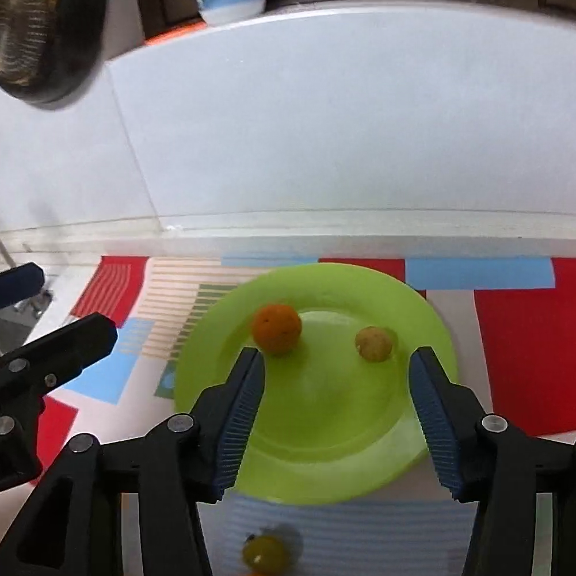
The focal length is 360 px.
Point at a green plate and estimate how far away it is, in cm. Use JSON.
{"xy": [336, 431], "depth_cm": 23.0}
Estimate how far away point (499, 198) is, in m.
0.311
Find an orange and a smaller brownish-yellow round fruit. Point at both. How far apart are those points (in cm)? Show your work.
Orange: at (278, 325), depth: about 26.9 cm
Smaller brownish-yellow round fruit: at (374, 343), depth: about 26.1 cm
Gap across the image: about 7.5 cm
Depth gap = 26.9 - 26.1 = 0.8 cm
Straight-line distance = sqrt(gap across the image^2 + depth gap^2) = sqrt(7.5^2 + 0.8^2) = 7.5 cm
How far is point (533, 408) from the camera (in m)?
0.226
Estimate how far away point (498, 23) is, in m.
0.207
